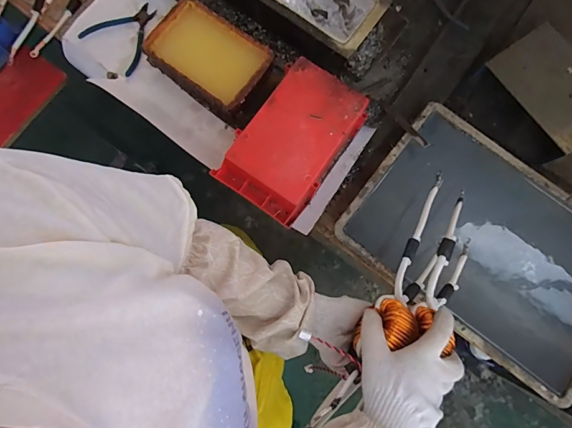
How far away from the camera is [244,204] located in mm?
1483

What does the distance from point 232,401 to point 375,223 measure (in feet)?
1.396

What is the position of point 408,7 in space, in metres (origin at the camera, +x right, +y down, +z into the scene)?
(0.243, -0.408, 0.698)

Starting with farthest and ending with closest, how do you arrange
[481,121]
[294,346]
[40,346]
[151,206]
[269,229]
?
[269,229], [481,121], [294,346], [151,206], [40,346]

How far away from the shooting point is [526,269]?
1.924 feet

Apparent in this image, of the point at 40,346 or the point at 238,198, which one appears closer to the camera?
the point at 40,346

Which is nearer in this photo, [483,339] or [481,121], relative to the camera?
[483,339]

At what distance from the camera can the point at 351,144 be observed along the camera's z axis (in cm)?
66.3

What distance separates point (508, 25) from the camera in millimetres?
720

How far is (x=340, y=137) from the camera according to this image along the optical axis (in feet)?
1.821

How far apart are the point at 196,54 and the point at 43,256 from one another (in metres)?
0.541

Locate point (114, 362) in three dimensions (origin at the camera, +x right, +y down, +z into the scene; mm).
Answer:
(-97, 84, 215)

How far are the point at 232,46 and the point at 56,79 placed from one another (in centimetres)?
39.4

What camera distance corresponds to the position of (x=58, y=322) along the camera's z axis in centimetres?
19.4

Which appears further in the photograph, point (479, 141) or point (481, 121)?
point (481, 121)

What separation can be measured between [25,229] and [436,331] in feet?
1.346

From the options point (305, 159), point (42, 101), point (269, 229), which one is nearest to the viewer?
point (305, 159)

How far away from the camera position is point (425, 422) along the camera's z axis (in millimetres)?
390

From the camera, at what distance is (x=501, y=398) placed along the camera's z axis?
1342 mm

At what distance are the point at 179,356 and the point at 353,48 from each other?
0.546 meters

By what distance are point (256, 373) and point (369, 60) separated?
52.2 centimetres

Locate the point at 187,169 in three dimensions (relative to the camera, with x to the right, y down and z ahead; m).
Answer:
(-0.377, -0.174, 1.408)

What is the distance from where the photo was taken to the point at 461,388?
1362 mm
